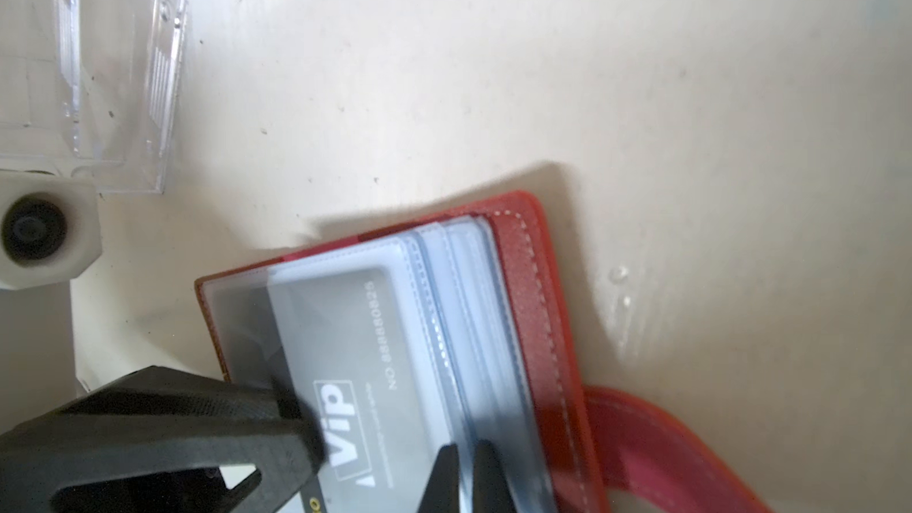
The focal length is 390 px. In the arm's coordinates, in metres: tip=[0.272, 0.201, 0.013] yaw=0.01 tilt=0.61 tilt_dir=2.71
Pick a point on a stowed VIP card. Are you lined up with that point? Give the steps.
Stowed VIP card: pixel (338, 316)
Where the gripper would land if it went straight down: (477, 451)
Error right in the picture ≈ -0.040 m
Error up in the picture ≈ 0.029 m
Picture right, in the arm's axes = (cos(yaw), sin(yaw)) = (cos(0.01), sin(0.01)) = (1.000, 0.010)
Picture up, in the arm's axes = (-sin(yaw), cos(yaw)) = (-0.010, 1.000)
Move = error right * picture right + error up * picture up = -0.040 * (1.000, 0.010) + 0.029 * (-0.010, 1.000) = (-0.040, 0.029) m
New position = tip + move = (0.272, 0.201) + (-0.040, 0.029) = (0.232, 0.230) m
Distance to move = sqrt((-0.040)^2 + 0.029^2) = 0.049 m
Lined up (within 0.02 m)? 0.049 >= 0.02, so no
